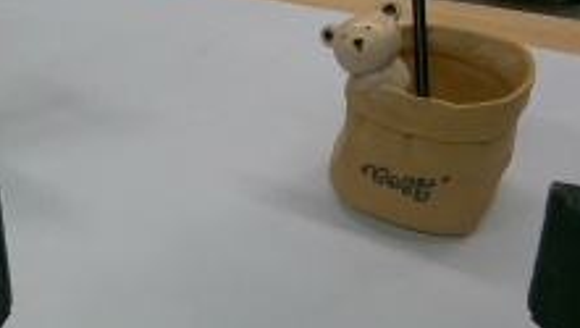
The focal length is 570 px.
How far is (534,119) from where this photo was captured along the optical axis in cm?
35.3

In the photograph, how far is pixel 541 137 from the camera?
0.338m

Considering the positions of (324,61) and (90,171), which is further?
(324,61)

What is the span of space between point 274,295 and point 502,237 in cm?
11.1

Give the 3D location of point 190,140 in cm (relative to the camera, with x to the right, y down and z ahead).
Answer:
(-6.2, -1.5, 34.8)

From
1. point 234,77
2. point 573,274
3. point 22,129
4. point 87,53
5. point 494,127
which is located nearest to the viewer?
point 573,274

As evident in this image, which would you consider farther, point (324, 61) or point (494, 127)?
point (324, 61)

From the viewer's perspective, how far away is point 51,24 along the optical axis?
489mm

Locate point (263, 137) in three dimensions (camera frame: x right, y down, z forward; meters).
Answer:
(-0.017, -0.016, 0.347)

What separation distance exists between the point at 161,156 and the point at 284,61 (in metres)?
0.128

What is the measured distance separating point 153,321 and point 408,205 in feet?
0.413

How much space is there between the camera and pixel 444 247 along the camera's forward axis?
0.276 m

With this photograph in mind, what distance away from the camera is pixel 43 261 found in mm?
273

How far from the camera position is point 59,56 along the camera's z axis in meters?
0.442

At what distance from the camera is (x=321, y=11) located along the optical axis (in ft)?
1.565

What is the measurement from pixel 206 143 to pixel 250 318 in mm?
132

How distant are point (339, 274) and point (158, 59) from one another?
244 mm

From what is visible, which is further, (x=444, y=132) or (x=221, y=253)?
(x=221, y=253)

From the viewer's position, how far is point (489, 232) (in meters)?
0.283

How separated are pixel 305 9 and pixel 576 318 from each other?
0.424 metres

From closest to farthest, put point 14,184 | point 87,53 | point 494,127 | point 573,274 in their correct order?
1. point 573,274
2. point 494,127
3. point 14,184
4. point 87,53

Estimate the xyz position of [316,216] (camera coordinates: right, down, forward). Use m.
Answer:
(0.012, 0.027, 0.294)

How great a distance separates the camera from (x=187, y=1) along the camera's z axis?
512 mm
